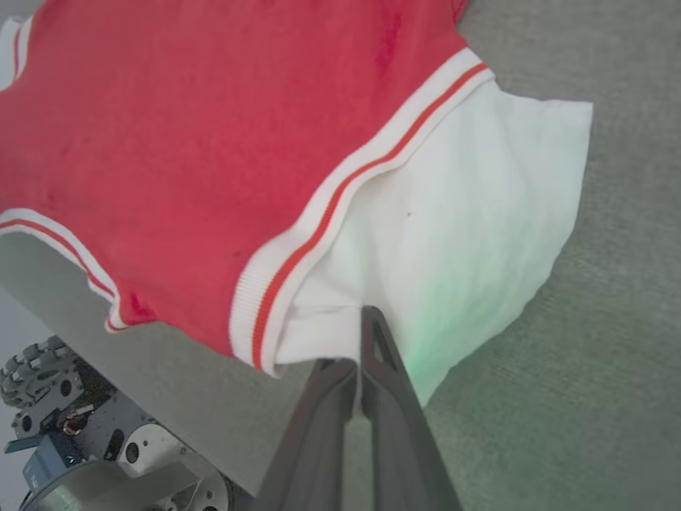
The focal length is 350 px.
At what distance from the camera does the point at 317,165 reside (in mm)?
167

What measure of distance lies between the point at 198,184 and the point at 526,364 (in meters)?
0.18

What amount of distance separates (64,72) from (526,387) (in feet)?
1.12

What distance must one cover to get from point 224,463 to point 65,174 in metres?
0.20

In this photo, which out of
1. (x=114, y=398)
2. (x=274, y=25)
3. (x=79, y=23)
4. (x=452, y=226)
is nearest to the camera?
(x=452, y=226)

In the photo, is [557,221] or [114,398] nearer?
[557,221]

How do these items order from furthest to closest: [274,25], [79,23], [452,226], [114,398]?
[114,398] > [79,23] > [274,25] > [452,226]

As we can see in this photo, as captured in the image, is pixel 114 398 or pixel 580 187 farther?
pixel 114 398

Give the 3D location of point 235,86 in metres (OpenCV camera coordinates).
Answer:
(-0.058, -0.093, 0.193)

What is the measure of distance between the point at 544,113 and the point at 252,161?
0.14m

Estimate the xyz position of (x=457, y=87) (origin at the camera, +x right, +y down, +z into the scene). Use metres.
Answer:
(0.050, -0.072, 0.148)

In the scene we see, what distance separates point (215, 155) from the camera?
0.632 feet

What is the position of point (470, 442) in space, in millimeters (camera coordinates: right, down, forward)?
(59, 85, 157)

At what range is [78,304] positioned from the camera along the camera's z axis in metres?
0.27

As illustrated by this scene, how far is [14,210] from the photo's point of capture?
0.735 feet

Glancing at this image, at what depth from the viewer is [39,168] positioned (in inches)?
8.82

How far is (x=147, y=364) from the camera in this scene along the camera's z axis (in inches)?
9.71

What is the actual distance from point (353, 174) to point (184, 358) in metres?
0.17

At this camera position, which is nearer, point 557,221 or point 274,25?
point 557,221

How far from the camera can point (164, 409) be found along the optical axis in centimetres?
24.0

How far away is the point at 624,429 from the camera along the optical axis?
0.437 feet

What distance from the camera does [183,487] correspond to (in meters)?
0.41

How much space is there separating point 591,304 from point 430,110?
10.4cm
